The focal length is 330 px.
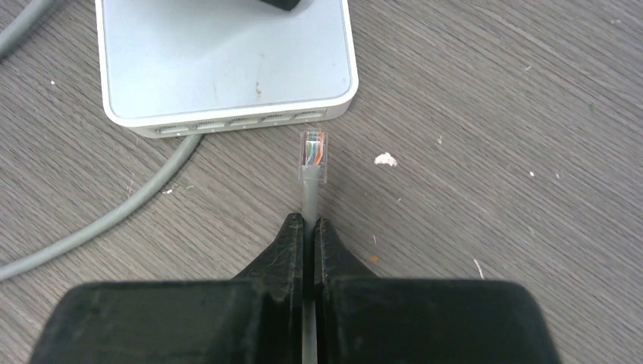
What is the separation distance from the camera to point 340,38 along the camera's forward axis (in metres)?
0.13

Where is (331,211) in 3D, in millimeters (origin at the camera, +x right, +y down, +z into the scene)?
(7, 12, 153)

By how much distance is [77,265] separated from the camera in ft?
0.51

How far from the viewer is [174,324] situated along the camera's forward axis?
3.2cm

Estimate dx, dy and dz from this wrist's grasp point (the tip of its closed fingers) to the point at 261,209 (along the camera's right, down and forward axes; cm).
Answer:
(-2.3, -0.7, 0.5)

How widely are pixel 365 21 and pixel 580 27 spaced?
0.343 ft

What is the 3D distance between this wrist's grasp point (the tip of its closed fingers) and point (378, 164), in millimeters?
43

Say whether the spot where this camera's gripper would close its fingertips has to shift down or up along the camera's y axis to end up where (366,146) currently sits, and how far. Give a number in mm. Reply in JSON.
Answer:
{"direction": "up", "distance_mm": 37}

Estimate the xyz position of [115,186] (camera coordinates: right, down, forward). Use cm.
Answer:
(-9.8, 0.0, 15.8)

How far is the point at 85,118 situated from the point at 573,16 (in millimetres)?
246

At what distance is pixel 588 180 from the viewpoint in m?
0.15

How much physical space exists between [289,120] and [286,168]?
0.02m

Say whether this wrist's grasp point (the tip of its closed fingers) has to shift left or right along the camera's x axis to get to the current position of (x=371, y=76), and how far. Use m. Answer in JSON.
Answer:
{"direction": "right", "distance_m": 0.029}

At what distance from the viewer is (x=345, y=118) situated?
0.517ft

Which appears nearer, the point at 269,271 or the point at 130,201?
the point at 269,271

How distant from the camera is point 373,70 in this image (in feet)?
0.52

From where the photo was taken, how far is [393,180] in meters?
0.15

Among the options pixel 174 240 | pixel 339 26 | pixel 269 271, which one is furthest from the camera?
pixel 174 240

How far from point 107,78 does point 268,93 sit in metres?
0.06

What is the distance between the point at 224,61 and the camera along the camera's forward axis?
0.13 metres

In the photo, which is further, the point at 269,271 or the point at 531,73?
the point at 531,73

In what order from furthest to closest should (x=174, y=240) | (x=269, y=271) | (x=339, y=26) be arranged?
(x=174, y=240) → (x=339, y=26) → (x=269, y=271)

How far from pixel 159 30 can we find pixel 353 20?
3.53 inches

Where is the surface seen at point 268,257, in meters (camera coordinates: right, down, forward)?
(-0.014, 0.021, 0.095)

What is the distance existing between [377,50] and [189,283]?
154 millimetres

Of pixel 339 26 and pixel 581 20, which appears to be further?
pixel 581 20

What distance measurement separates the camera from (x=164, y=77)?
0.13 meters
